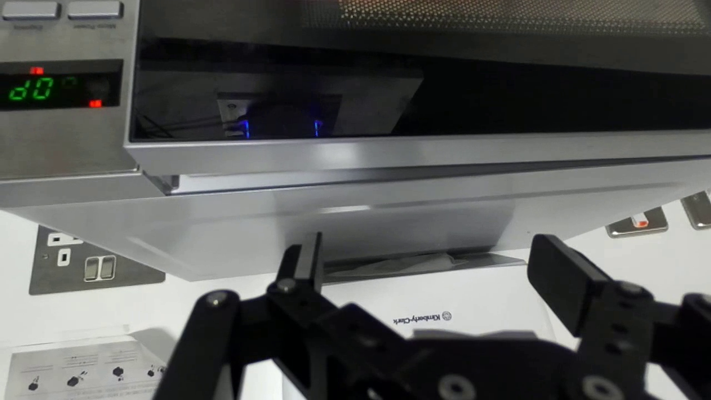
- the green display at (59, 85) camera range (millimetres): 163
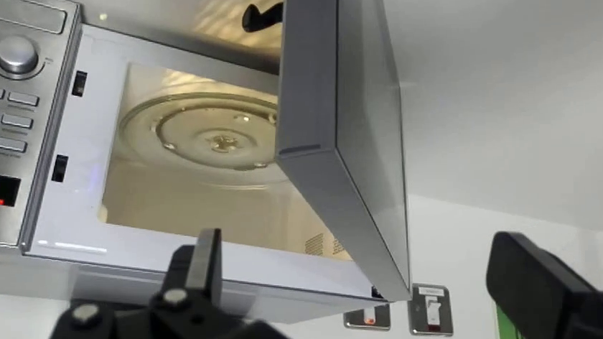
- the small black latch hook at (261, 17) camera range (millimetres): 471
